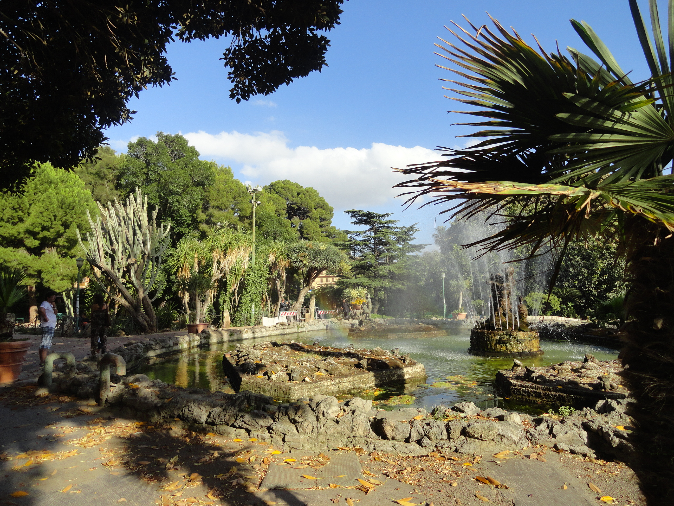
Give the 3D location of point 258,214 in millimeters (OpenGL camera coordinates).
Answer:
(-6646, 3262, -33969)

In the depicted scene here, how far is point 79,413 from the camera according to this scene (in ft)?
17.0

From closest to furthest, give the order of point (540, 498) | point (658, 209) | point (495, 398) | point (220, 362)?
point (658, 209), point (540, 498), point (495, 398), point (220, 362)

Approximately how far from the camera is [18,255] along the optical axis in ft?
64.8

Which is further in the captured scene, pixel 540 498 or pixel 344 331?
pixel 344 331

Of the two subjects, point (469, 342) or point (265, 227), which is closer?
point (469, 342)

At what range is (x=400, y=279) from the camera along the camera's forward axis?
3378 cm

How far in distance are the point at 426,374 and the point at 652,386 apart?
24.0ft

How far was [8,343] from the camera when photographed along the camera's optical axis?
6.83m

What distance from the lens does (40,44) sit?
5.59 meters

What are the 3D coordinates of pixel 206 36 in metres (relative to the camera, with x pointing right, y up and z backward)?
(-2.33, 3.85, -7.17)

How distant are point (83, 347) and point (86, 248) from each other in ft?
31.6

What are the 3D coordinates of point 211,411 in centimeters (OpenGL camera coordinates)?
(-149, -188, -478)

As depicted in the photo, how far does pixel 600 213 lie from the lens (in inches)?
93.2

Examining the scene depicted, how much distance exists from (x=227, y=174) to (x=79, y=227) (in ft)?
54.2

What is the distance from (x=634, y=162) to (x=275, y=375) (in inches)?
258

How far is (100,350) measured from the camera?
1009 cm

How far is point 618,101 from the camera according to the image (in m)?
1.90

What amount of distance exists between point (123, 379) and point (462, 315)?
2519 centimetres

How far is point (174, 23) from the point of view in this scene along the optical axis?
22.1 feet

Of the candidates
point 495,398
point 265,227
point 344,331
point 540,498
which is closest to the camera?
point 540,498

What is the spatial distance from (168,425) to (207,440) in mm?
774

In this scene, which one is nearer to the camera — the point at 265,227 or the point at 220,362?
the point at 220,362
